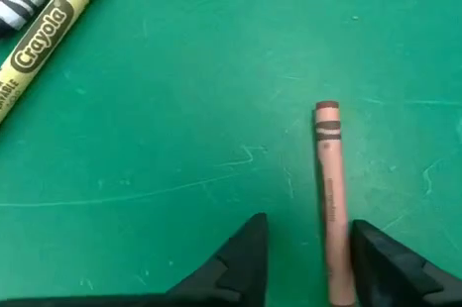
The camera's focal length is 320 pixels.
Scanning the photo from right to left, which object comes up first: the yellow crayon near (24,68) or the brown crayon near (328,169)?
the brown crayon
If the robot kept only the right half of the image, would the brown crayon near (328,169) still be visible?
yes
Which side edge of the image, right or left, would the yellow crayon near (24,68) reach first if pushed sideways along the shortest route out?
left
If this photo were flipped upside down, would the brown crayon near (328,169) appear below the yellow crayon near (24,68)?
no
